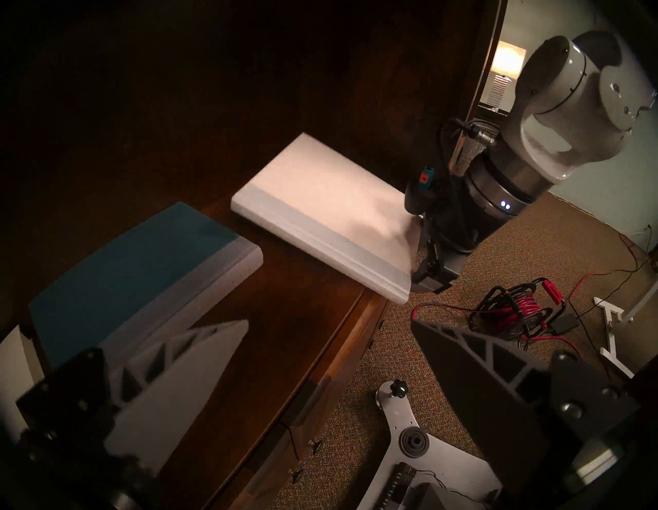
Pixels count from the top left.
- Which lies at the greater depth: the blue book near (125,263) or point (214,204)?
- Point (214,204)
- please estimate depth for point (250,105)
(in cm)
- About 37.0 centimeters
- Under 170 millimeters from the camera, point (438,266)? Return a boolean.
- False
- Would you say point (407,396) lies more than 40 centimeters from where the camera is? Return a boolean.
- True
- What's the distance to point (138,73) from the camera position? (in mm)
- About 212 millimeters
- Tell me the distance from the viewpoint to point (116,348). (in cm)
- About 18.9 centimeters
